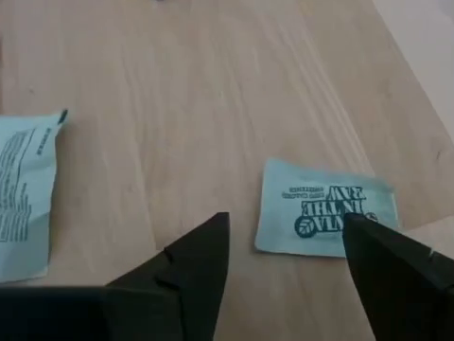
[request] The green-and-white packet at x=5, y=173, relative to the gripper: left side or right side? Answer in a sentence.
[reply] The side of the gripper that the green-and-white packet at x=5, y=173 is on is the left.
